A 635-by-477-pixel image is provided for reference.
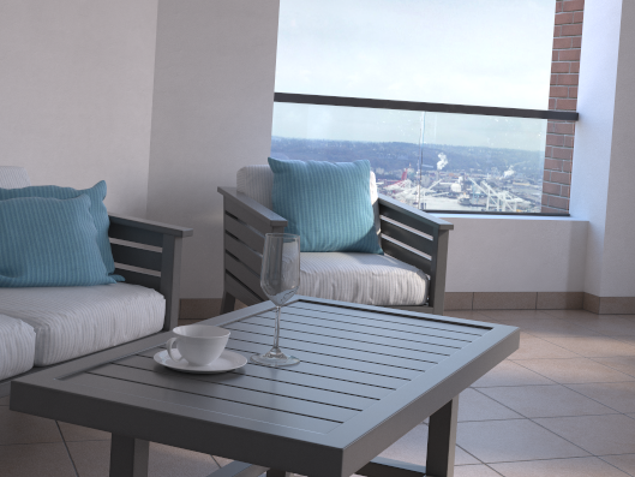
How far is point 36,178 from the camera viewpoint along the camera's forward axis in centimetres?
420

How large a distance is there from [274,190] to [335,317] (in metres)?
1.76

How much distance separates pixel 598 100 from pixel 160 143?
2518 mm

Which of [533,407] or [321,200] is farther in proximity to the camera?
[321,200]

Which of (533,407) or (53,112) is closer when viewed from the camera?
(533,407)

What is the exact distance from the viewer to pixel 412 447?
3.40 metres

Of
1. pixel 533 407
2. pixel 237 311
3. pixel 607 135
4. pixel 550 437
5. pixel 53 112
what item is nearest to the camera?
pixel 237 311

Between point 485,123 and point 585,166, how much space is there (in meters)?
0.64

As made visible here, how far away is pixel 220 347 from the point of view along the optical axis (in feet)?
7.57

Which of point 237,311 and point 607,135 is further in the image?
point 607,135

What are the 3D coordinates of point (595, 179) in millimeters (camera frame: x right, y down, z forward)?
(1550, -329, 5925)

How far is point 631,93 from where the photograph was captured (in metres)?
5.80

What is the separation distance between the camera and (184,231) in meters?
3.64

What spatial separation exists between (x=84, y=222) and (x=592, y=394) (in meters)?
2.05

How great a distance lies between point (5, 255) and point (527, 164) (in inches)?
136

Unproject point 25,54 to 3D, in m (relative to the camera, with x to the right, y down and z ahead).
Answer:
(-1.12, -0.71, 4.05)

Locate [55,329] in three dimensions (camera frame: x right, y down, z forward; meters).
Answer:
(-0.76, 0.26, 3.11)

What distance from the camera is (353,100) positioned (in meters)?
5.58

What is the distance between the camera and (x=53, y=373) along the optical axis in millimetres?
2185

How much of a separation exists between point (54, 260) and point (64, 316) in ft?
1.02

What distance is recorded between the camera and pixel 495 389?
13.7ft

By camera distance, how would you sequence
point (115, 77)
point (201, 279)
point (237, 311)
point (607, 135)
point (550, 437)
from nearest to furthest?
point (237, 311)
point (550, 437)
point (115, 77)
point (201, 279)
point (607, 135)

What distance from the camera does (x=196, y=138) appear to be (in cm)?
498
